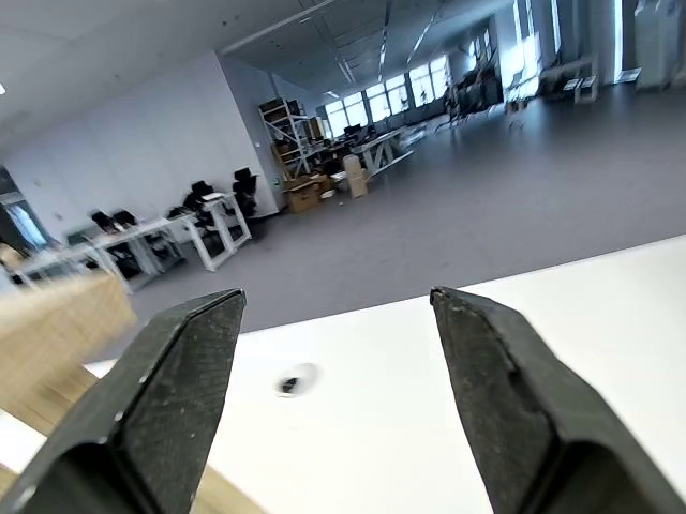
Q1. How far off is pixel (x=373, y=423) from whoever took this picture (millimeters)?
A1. ~312 mm.

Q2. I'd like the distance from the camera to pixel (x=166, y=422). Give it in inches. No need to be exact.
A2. ~2 in.

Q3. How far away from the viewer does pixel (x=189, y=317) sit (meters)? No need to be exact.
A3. ~0.07 m.

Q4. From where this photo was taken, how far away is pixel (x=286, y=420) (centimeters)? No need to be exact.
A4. ~35 cm.

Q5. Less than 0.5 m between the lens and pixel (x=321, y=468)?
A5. Yes.

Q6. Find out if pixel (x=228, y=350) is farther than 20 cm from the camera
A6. No.

